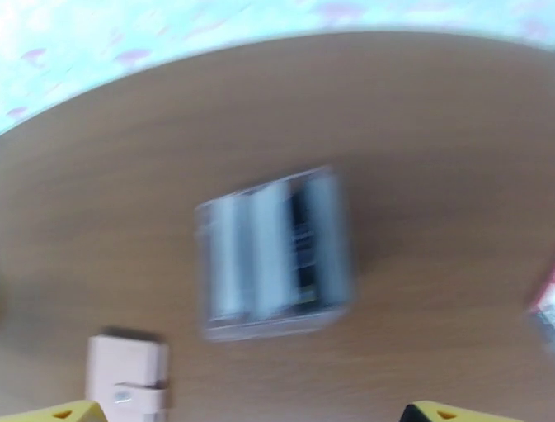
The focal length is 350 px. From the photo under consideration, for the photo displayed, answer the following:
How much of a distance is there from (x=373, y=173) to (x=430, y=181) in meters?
0.055

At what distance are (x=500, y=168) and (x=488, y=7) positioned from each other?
0.897 feet

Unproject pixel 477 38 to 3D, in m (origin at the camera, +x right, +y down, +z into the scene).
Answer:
(0.278, -0.248, 0.371)

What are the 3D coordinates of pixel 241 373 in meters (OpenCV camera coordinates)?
(-0.030, 0.134, 0.265)

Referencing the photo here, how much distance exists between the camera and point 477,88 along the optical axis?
0.333m

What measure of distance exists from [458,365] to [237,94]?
359 millimetres

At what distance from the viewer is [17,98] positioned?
500 millimetres

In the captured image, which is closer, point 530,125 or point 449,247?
point 449,247

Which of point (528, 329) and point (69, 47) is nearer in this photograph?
point (528, 329)

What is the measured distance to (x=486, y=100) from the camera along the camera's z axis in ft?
1.065

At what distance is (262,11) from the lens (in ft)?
1.380

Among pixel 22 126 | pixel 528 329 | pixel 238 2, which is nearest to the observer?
pixel 528 329

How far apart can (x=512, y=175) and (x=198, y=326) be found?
1.103 ft

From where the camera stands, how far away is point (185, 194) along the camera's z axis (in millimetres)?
347

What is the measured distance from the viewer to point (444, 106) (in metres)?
0.330

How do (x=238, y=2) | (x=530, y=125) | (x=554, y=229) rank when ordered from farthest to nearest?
(x=238, y=2) → (x=530, y=125) → (x=554, y=229)

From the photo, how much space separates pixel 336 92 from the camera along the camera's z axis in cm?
36.3

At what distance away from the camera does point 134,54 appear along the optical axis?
1.536 ft

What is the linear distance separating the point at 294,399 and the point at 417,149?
0.251 metres

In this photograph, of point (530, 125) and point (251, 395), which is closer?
point (251, 395)

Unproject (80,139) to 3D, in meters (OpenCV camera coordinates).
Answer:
(-0.280, -0.109, 0.431)

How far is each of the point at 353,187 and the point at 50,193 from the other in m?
0.392

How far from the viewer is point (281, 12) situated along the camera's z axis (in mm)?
421
